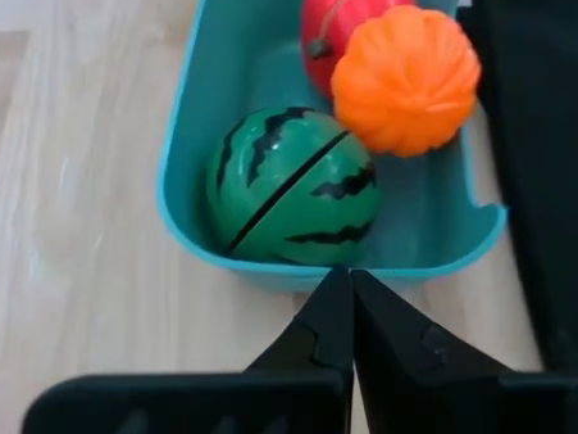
Query: Where along the depth axis is the orange ball at pixel 406,78, counting from the camera? A rough figure will do. Reply in plain English.
Result: Depth: 13cm.
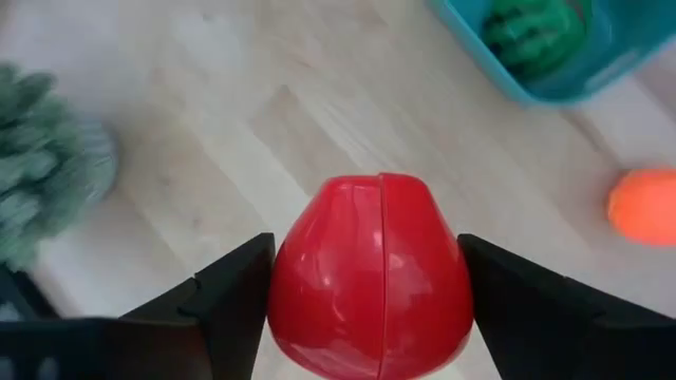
Query: Where along the depth axis is the red produce at pixel 369,277, counting from the camera? A rough figure will do. Reply in plain English.
Result: Depth: 8cm.
